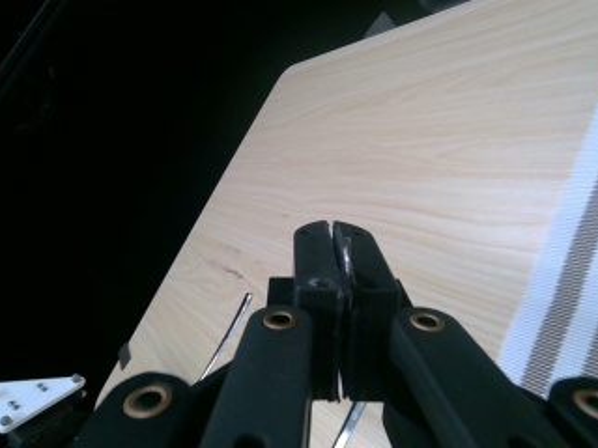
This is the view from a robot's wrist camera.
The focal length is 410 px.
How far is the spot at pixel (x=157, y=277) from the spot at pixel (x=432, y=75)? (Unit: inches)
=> 39.9 in
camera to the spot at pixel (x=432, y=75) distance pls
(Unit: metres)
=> 0.384 m
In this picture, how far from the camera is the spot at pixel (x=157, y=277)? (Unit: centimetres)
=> 118.8 cm
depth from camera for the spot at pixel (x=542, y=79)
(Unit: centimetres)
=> 29.2 cm
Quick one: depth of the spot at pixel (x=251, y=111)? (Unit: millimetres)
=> 1301 mm
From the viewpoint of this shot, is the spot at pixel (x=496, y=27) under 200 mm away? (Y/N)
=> N
